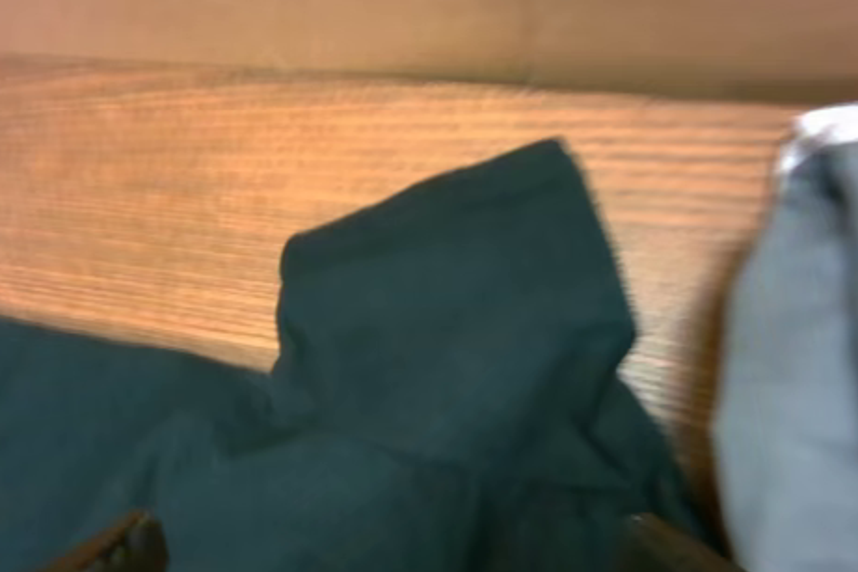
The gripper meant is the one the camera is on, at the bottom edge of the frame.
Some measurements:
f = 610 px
how far is the black garment seen at [389, 487] in front of gripper along the direction its pointing
Answer in inches. Digits only.
6

Is the gripper pointing at the black garment seen at [389, 487] tightly enough, meaning within 1.8 inches? True or false?
false

